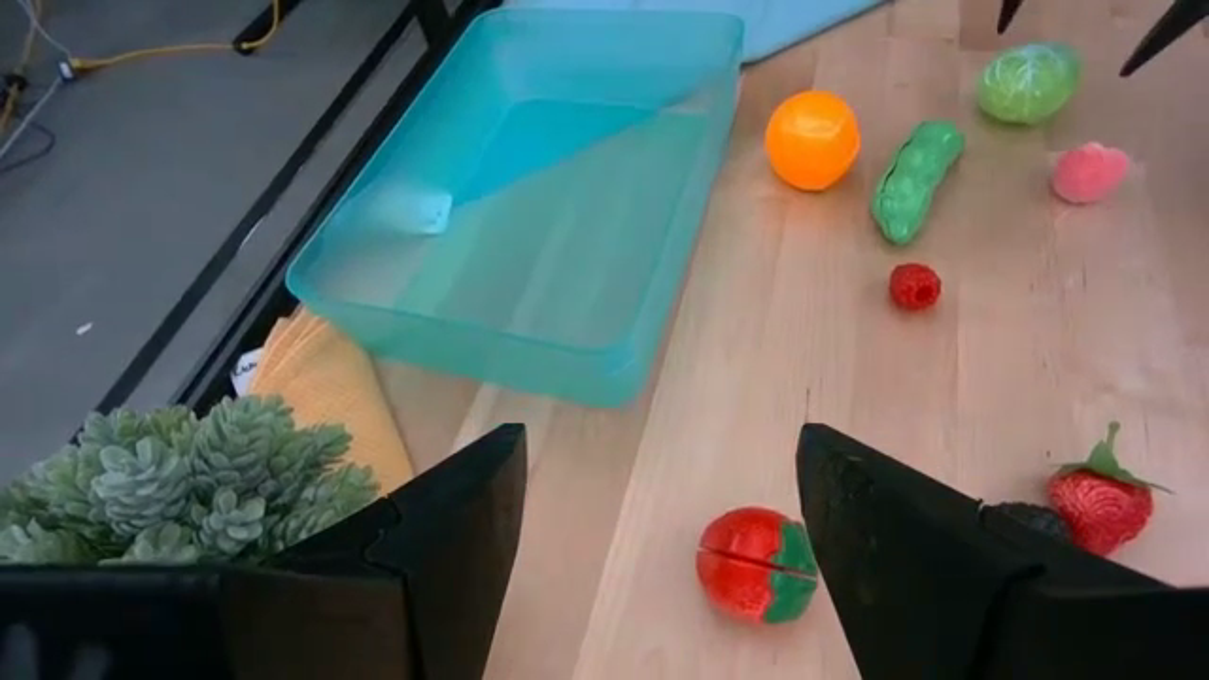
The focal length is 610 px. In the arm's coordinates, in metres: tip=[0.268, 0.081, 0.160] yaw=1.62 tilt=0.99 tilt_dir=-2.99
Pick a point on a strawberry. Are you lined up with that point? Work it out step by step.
Strawberry: at (1102, 501)
Where the gripper would land if it went straight down: (705, 643)
Offset right in the picture ~ 0.154 m
Offset up in the picture ~ 0.040 m
Picture right, in the arm's axes = (cos(yaw), sin(yaw)) = (cos(1.62), sin(1.62)) = (-0.049, 0.999)
Picture up, in the arm's axes = (-sin(yaw), cos(yaw)) = (-0.999, -0.049)
Move = offset right * picture right + offset up * picture up = 0.154 * (-0.049, 0.999) + 0.040 * (-0.999, -0.049) = (-0.048, 0.152) m
Target = tip + move = (0.268, 0.081) + (-0.048, 0.152) = (0.220, 0.233) m
Length of the move = sqrt((-0.048)**2 + 0.152**2) = 0.159 m
Lined up (within 0.02 m)? 0.159 >= 0.02, so no
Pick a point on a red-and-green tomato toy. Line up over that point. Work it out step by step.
Red-and-green tomato toy: at (758, 569)
Where the gripper would land if it went straight down: (705, 643)
Offset right in the picture ~ 0.023 m
Offset up in the picture ~ 0.018 m
Picture right, in the arm's axes = (cos(yaw), sin(yaw)) = (cos(1.62), sin(1.62)) = (-0.049, 0.999)
Picture up, in the arm's axes = (-sin(yaw), cos(yaw)) = (-0.999, -0.049)
Move = offset right * picture right + offset up * picture up = 0.023 * (-0.049, 0.999) + 0.018 * (-0.999, -0.049) = (-0.019, 0.022) m
Target = tip + move = (0.268, 0.081) + (-0.019, 0.022) = (0.249, 0.103) m
Length of the move = sqrt((-0.019)**2 + 0.022**2) = 0.029 m
Already lined up (within 0.02 m)? 0.029 >= 0.02, so no
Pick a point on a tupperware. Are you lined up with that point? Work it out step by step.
Tupperware: at (493, 257)
Where the gripper would land if it went straight down: (705, 643)
Offset right in the picture ~ -0.111 m
Offset up in the picture ~ 0.223 m
Picture right, in the arm's axes = (cos(yaw), sin(yaw)) = (cos(1.62), sin(1.62)) = (-0.049, 0.999)
Picture up, in the arm's axes = (-sin(yaw), cos(yaw)) = (-0.999, -0.049)
Move = offset right * picture right + offset up * picture up = -0.111 * (-0.049, 0.999) + 0.223 * (-0.999, -0.049) = (-0.217, -0.122) m
Target = tip + move = (0.268, 0.081) + (-0.217, -0.122) = (0.051, -0.041) m
Length of the move = sqrt((-0.217)**2 + (-0.122)**2) = 0.249 m
Lined up (within 0.02 m)? 0.249 >= 0.02, so no
